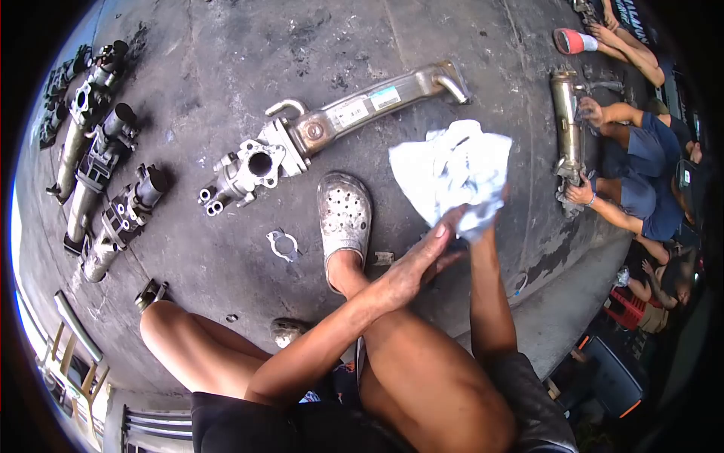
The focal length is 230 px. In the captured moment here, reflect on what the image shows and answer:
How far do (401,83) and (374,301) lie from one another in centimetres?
35.4

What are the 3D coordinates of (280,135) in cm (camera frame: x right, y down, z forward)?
(-13.1, -14.8, 31.6)

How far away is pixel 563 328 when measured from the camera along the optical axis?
27.24 inches

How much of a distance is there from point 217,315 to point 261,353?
1.019 feet

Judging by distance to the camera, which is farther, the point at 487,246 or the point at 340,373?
the point at 340,373

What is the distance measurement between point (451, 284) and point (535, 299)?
1.992 ft

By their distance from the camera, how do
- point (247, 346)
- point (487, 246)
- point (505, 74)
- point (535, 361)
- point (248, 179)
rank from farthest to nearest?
point (535, 361)
point (505, 74)
point (247, 346)
point (248, 179)
point (487, 246)

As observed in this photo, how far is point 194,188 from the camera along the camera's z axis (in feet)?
1.356

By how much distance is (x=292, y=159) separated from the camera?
33.5cm

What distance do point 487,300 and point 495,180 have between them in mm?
191

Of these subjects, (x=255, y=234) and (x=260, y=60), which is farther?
(x=255, y=234)

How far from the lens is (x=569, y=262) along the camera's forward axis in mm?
932

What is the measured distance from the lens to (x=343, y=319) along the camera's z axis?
0.269 metres

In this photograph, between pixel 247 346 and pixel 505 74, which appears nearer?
pixel 247 346

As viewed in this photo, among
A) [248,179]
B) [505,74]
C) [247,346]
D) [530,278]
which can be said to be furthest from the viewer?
[530,278]

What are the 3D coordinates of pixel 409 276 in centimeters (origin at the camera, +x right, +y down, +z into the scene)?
(4.4, 4.4, 22.8)

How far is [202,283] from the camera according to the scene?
1.703 feet

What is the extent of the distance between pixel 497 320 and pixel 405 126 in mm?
423

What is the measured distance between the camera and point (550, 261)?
874 millimetres

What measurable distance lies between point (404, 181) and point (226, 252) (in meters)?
0.452

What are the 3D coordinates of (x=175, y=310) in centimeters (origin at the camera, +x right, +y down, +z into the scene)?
(-37.8, 15.4, 32.2)

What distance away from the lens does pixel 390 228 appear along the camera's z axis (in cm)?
57.5

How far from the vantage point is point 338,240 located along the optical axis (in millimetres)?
461
